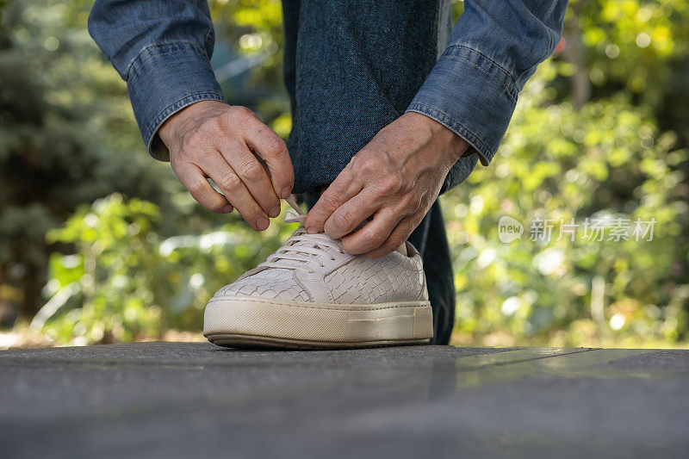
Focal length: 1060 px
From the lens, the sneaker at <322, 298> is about 109.6 cm away.
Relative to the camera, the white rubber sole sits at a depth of 108.3 cm.
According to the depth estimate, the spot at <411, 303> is 119.1 cm from the camera.
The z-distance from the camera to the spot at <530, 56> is 115.9 cm.
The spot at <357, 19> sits 124.0 cm from the camera.
